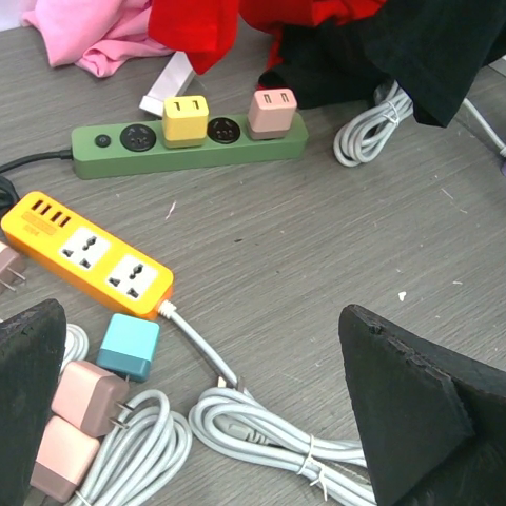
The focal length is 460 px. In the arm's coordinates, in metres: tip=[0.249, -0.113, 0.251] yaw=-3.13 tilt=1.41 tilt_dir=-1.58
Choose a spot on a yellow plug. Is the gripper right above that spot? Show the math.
Yellow plug: at (185, 110)
Where the gripper would land: (174, 432)
Error right in the image ≈ -0.003 m
Error up in the image ≈ 0.270 m
Image right, in the arm's axes = (cos(yaw), sin(yaw)) = (cos(-3.13), sin(-3.13)) = (-1.000, -0.012)
Image up, in the arm's axes = (-sin(yaw), cos(yaw)) = (0.012, -1.000)
Move = error right × image right + error up × image up = -0.003 × (-1.000, -0.012) + 0.270 × (0.012, -1.000) = (0.006, -0.270) m
Target = tip + move = (0.249, -0.113) + (0.006, -0.270) = (0.255, -0.383) m
Distance to move = √(0.006² + (-0.270)²) = 0.270 m
Lined up (within 0.02 m)? 0.270 ≥ 0.02, so no
